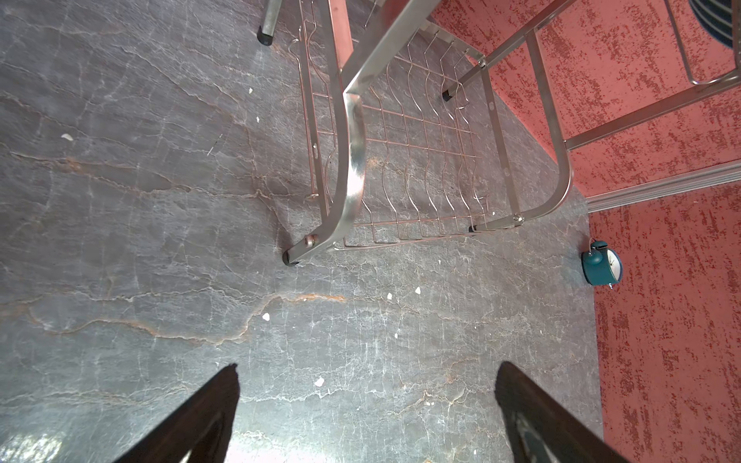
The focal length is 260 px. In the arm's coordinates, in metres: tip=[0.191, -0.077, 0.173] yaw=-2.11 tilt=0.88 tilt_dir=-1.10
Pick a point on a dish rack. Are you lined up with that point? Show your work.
Dish rack: pixel (352, 160)
Going straight down, the gripper lands at: (260, 334)
Offset right in the image ≈ 0.009 m
Offset up in the image ≈ 0.095 m
Image right, in the arm's axes = (cos(yaw), sin(yaw)) = (cos(-2.11), sin(-2.11)) = (-0.513, -0.858)
Image up, in the arm's axes = (-sin(yaw), cos(yaw)) = (0.858, -0.513)
Move = offset right · image right + offset up · image up = 0.009 · (-0.513, -0.858) + 0.095 · (0.858, -0.513) = (0.077, -0.056) m
New position = tip + move = (0.191, -0.077) + (0.077, -0.056) = (0.268, -0.133) m
Length of the move = √(0.077² + (-0.056)²) = 0.095 m
Lined up (within 0.02 m)? 0.095 ≥ 0.02, so no
